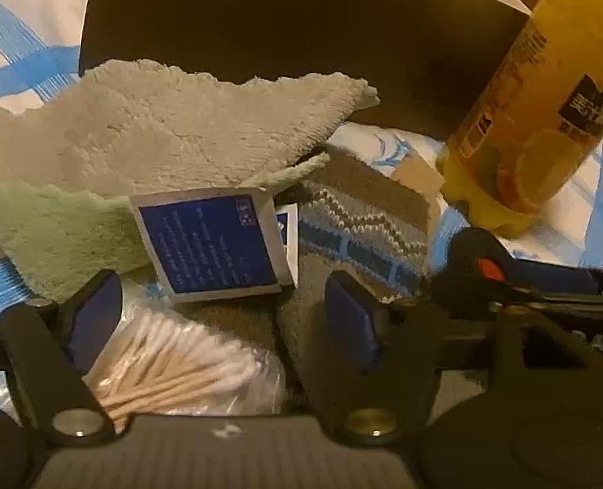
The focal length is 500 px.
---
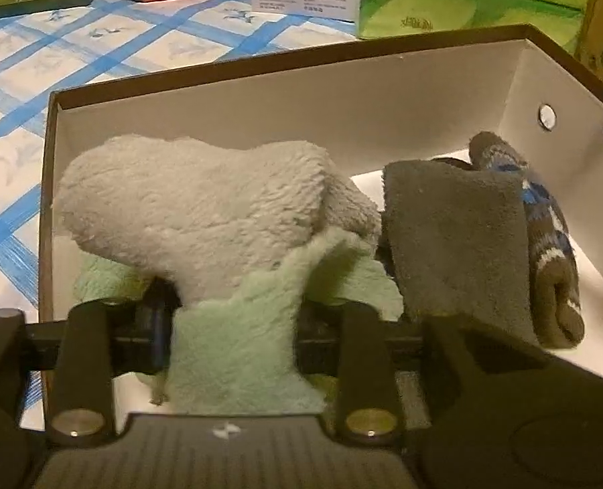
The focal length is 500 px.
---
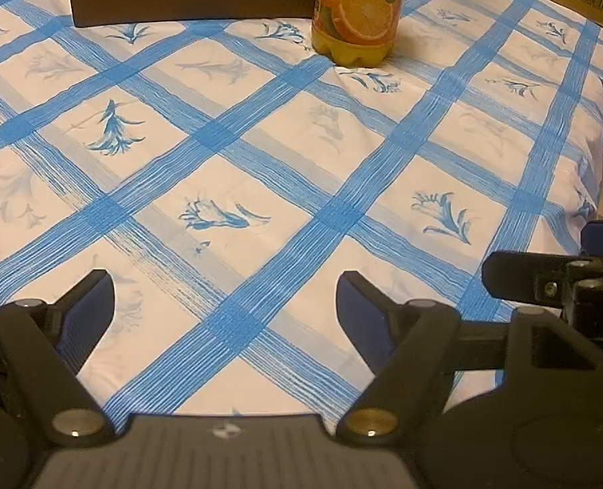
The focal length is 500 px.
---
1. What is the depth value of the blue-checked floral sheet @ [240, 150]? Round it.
37 centimeters
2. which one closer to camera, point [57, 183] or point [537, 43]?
Point [57, 183]
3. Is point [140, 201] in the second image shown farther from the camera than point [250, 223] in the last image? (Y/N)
N
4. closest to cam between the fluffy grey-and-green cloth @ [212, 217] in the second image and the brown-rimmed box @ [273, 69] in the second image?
The fluffy grey-and-green cloth
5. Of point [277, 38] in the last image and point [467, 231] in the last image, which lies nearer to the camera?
Point [467, 231] in the last image
